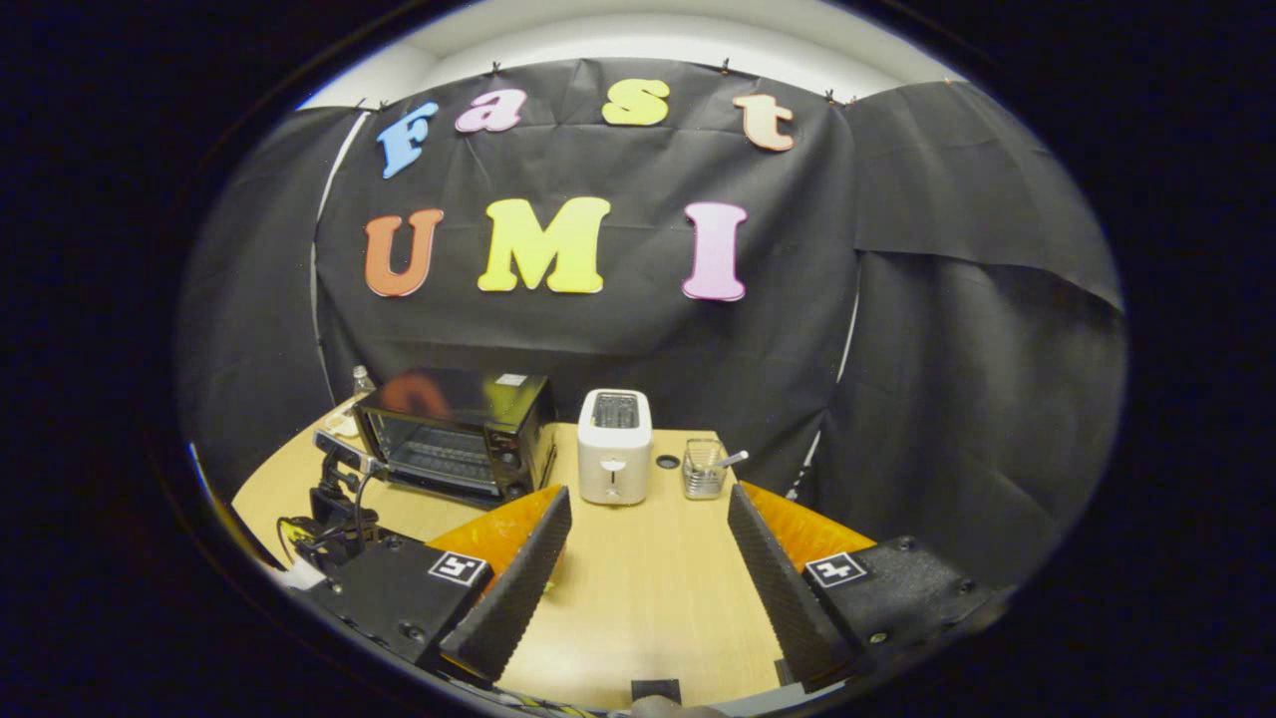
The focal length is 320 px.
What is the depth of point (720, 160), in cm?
70.1
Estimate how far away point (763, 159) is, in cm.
69.6
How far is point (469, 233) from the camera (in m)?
0.74
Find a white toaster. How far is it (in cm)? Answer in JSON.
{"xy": [613, 427], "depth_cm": 51.9}
